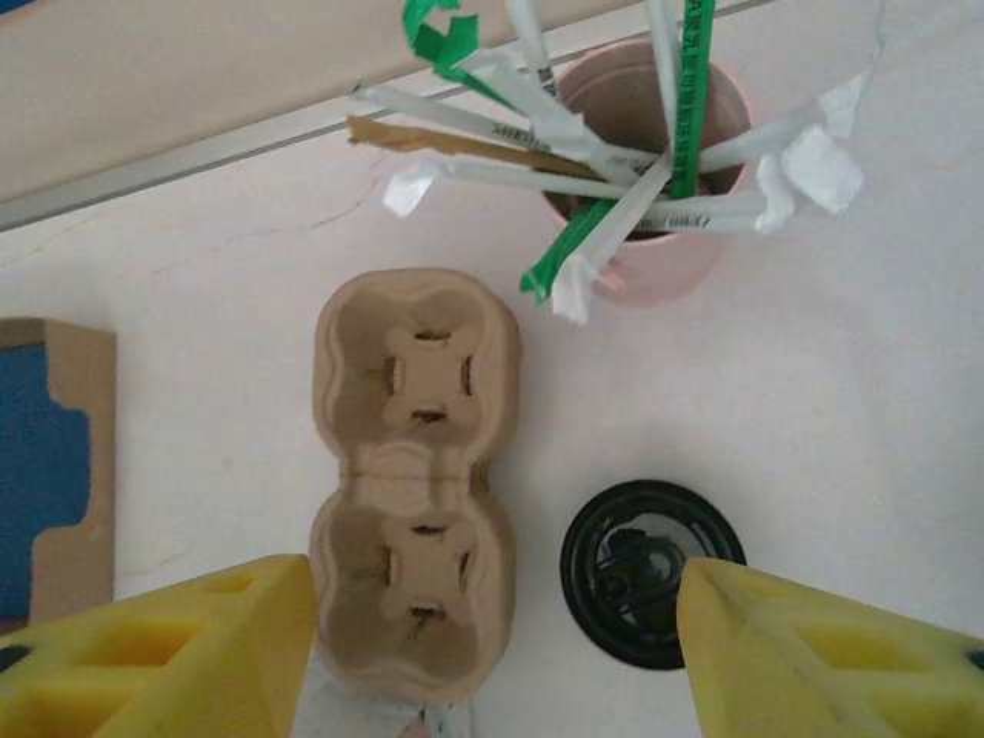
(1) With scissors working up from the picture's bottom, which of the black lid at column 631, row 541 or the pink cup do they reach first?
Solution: The black lid
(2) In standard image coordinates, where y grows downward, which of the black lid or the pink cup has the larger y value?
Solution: The black lid
